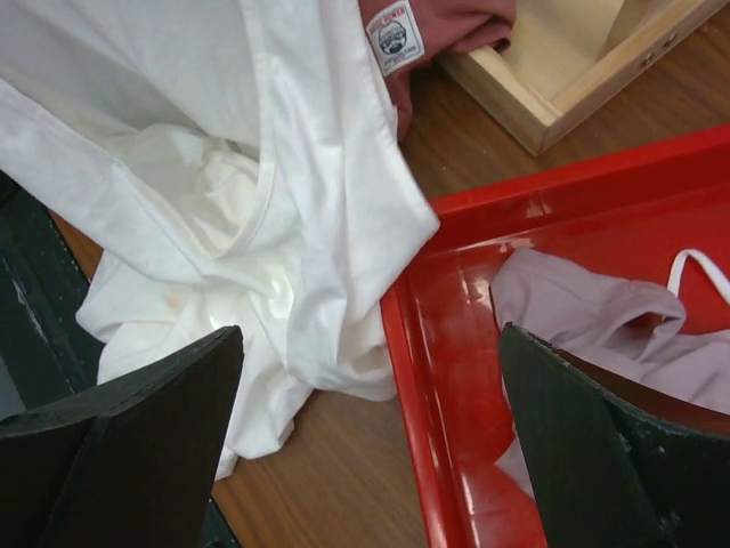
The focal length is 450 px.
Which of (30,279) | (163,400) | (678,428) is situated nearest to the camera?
(678,428)

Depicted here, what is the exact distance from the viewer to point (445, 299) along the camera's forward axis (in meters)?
0.371

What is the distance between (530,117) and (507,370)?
265 millimetres

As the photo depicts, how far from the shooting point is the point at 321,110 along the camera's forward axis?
237mm

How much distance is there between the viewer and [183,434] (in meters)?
0.103

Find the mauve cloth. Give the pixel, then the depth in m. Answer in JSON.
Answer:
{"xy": [594, 319], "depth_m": 0.321}

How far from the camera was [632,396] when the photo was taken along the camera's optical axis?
8.5 centimetres

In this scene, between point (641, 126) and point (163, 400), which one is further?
point (641, 126)

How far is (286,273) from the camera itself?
32.6 centimetres

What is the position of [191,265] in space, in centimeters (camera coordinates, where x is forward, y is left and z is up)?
(32.8, 13.4, 1.1)

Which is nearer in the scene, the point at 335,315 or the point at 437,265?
the point at 335,315

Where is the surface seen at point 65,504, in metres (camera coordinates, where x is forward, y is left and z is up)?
(0.065, 0.045, -0.033)

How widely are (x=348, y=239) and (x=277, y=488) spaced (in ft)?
0.772

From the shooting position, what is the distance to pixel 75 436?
0.067 meters

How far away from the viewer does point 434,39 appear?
13.05 inches

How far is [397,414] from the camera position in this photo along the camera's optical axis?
1.202 feet

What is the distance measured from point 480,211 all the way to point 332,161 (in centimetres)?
12.0

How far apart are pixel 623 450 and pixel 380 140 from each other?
0.200 m
